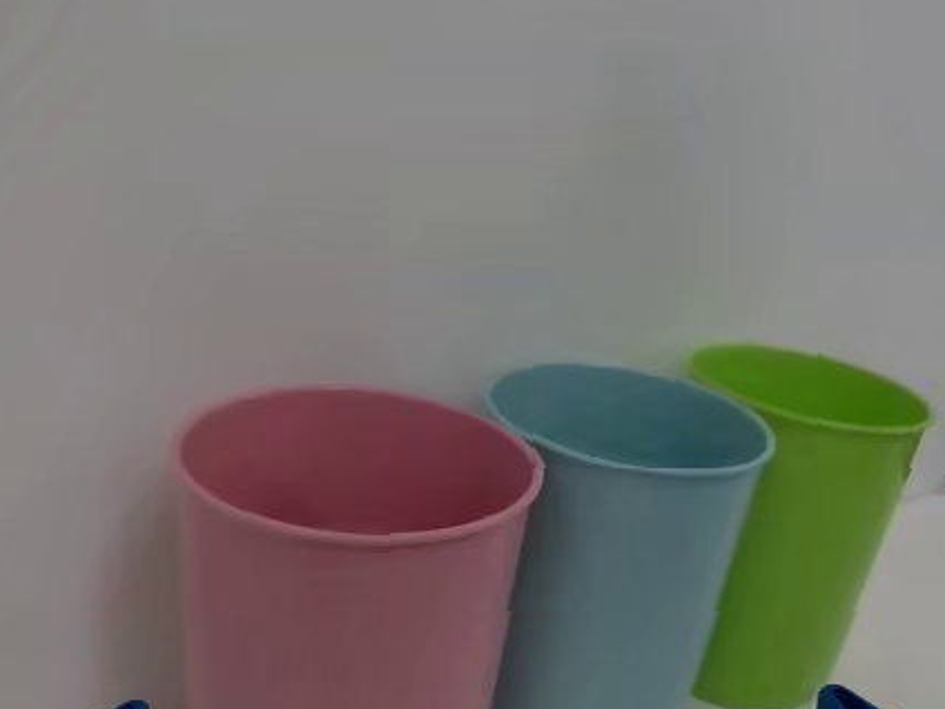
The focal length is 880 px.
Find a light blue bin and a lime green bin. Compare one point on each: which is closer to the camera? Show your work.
Light blue bin: at (640, 516), depth ~ 43.8 cm
Lime green bin: at (799, 569), depth ~ 56.9 cm
Comparison: 43.8 < 56.9
Answer: light blue bin
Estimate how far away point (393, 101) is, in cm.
44.2
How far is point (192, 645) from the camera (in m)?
0.390
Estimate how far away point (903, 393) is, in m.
0.611
